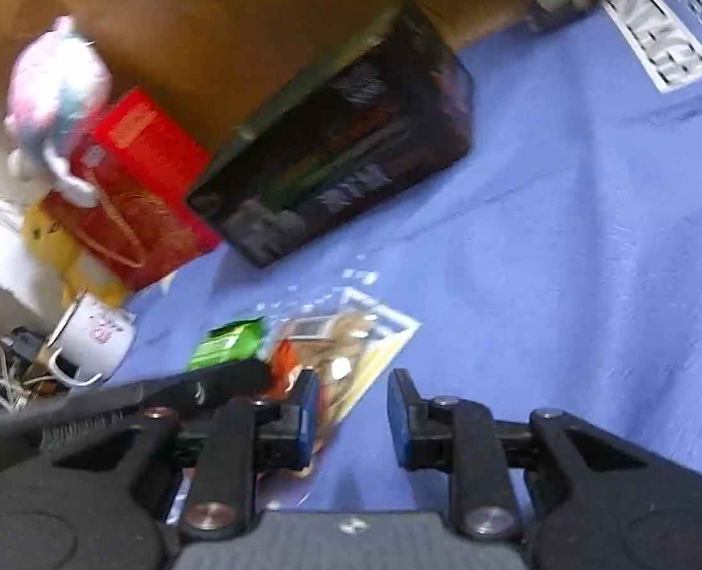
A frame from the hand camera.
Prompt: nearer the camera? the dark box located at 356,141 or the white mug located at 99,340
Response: the dark box

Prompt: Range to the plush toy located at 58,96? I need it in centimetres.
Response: 39.8 centimetres

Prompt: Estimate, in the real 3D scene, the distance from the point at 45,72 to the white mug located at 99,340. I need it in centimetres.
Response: 31.0 centimetres

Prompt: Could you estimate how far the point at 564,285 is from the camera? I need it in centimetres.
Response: 14.9 centimetres

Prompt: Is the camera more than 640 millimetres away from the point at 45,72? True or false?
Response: false

